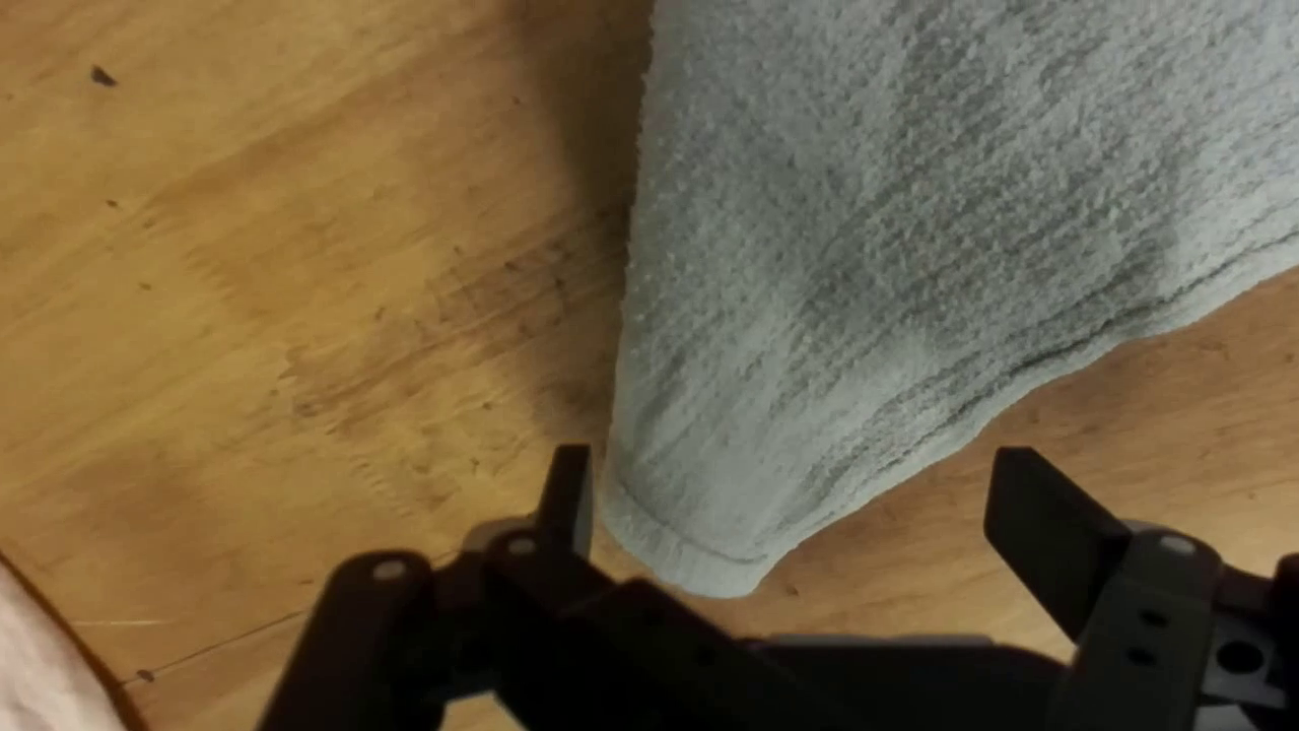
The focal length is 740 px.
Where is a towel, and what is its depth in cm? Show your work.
Position in the image: (967, 189)
Opposite edges: (625, 297), (1231, 297)
Span in the image = 1231 − 625 = 606 px
Actual span ≈ 13.6 cm
Distance from the camera = focal length × actual span / span in the image = 740 × 13.6 / 606 = 16.6 cm
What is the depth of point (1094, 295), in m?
0.169
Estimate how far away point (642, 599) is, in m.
0.095
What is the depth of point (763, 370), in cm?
17.3
